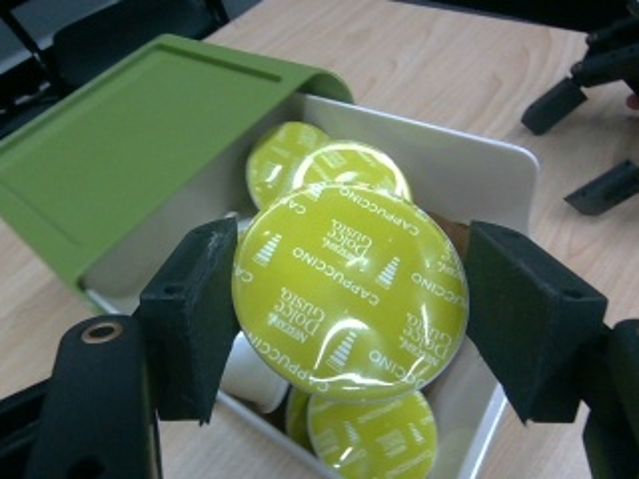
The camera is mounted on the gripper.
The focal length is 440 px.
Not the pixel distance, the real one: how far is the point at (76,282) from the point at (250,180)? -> Around 3.5 inches.
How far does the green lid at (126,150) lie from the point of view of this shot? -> Around 7.6 inches.
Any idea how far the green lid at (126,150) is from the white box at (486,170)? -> Around 6.1 inches.
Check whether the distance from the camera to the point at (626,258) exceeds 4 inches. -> Yes.
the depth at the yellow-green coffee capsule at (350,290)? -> Around 3.4 inches.
